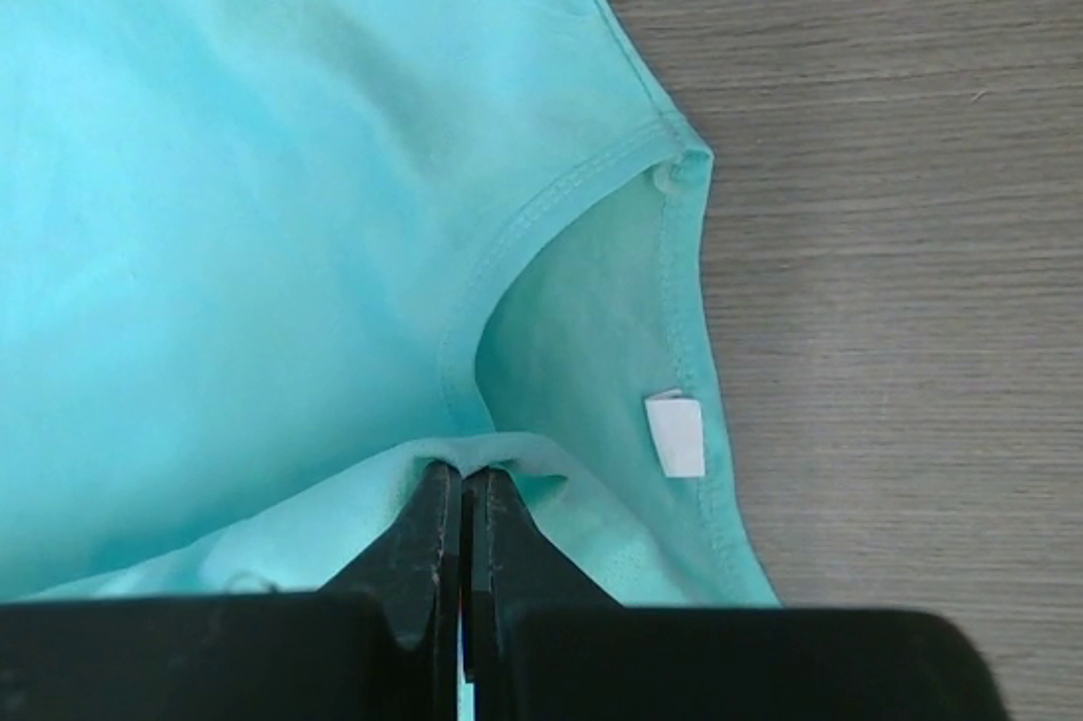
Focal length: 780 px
Question: Need depth of the cloth from the camera. (in mm) Roughly is fine. Digits only.
Answer: 269

Question: Give the true size of the small white label along its longest axis. (in mm) Roughly is fine. Digits only.
Answer: 30

Question: What's the actual width across the small white label, in mm? Roughly is fine. Digits only.
Answer: 16

Question: Any idea how far the small white label near x=674, y=414 is from the cloth near x=248, y=216, in mm? Roughly is fine. Digits only.
Answer: 160

